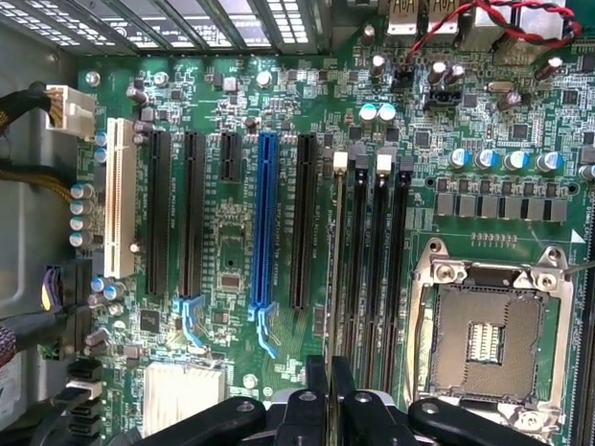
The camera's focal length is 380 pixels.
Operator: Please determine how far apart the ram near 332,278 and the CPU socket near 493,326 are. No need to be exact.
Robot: 3 inches
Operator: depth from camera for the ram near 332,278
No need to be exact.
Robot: 8 inches
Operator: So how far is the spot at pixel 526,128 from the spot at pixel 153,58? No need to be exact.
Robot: 8 inches
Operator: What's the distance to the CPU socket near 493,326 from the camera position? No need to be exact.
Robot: 7 inches
